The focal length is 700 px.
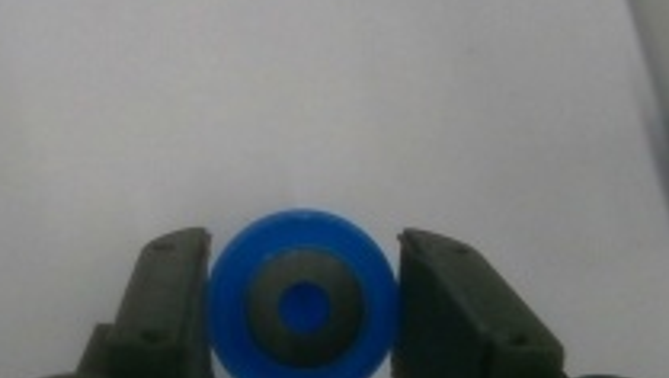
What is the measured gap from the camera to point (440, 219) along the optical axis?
5.70 inches

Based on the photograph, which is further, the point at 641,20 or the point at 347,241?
the point at 641,20

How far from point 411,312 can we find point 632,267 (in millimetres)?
82

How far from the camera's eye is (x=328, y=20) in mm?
147

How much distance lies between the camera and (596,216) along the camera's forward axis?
153 mm

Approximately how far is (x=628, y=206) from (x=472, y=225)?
0.115ft

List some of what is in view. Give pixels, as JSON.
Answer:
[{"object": "small round blue plastic ring", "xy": [302, 305]}]

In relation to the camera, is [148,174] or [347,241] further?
[148,174]

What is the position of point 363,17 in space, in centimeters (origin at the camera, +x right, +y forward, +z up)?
(0.5, 14.9, 3.5)

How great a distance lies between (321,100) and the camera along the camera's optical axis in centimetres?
14.3

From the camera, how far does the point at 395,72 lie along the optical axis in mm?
148

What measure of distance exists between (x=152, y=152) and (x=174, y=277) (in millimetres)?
57

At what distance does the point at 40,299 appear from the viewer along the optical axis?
123 mm

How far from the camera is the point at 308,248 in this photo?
0.085 m

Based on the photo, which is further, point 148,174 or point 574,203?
point 574,203

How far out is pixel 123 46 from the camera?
0.444 ft

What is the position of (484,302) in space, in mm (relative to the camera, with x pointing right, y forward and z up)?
(16, 77, -12)

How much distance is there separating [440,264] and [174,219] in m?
0.063
